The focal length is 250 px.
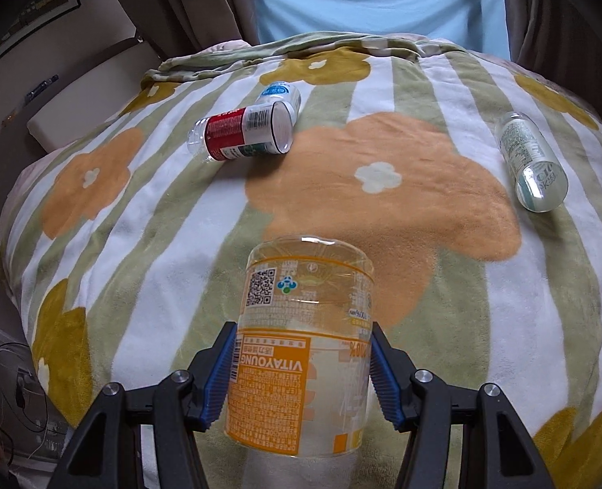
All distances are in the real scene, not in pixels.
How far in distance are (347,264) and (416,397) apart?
5.8 centimetres

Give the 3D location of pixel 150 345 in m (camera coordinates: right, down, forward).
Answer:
(-0.121, 0.079, 0.161)

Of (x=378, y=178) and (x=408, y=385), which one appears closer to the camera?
(x=408, y=385)

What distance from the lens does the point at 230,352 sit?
0.298ft

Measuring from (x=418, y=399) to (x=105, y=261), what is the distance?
331 mm

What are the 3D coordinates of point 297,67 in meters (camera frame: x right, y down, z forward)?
(-0.008, -0.398, 0.453)

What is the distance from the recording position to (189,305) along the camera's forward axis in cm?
17.8

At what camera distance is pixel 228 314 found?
168 mm

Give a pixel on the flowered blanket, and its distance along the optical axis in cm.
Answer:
(380,215), 19.0 cm

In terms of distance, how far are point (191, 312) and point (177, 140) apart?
35.3cm

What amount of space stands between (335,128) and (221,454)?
343 millimetres

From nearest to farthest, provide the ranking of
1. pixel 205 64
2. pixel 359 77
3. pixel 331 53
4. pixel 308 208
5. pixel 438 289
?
pixel 438 289, pixel 308 208, pixel 359 77, pixel 331 53, pixel 205 64

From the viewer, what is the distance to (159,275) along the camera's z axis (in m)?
0.202

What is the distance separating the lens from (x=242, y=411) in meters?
0.077

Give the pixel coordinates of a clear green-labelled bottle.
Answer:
(530,162)

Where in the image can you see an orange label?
(304,336)

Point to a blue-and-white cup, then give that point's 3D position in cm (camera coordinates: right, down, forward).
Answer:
[281, 94], at (-2.3, -18.8, 27.0)

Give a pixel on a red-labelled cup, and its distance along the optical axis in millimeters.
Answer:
(245, 132), 243 millimeters

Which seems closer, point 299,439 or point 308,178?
point 299,439

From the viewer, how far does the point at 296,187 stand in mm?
233

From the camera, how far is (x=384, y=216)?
188 millimetres

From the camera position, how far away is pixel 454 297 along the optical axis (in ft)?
0.448
